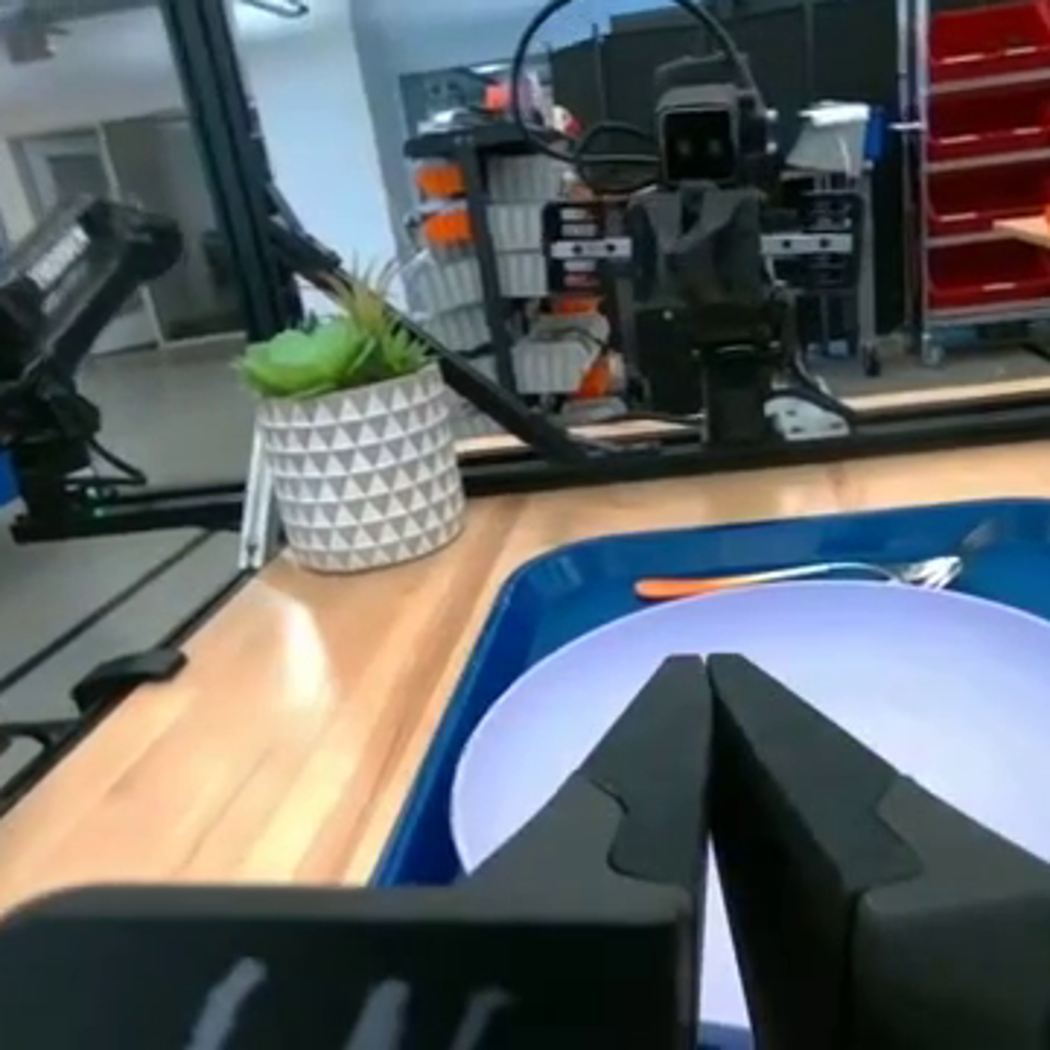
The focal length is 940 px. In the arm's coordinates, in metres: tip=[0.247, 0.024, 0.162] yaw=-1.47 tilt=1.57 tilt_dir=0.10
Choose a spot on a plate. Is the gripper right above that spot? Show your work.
Plate: pixel (952, 742)
Where the gripper would land: below the picture
Offset right in the picture ≈ 0.100 m
Offset up in the picture ≈ 0.217 m
Picture right, in the arm's axes = (cos(yaw), sin(yaw)) = (cos(-1.47), sin(-1.47)) = (0.101, -0.995)
Picture up, in the arm's axes = (-sin(yaw), cos(yaw)) = (0.995, 0.101)
Move = offset right × picture right + offset up × picture up = 0.100 × (0.101, -0.995) + 0.217 × (0.995, 0.101) = (0.226, -0.078) m
New position = tip + move = (0.247, 0.024) + (0.226, -0.078) = (0.473, -0.054) m
Length of the move = √(0.226² + (-0.078)²) = 0.239 m
Lined up (within 0.02 m)? 0.239 ≥ 0.02, so no
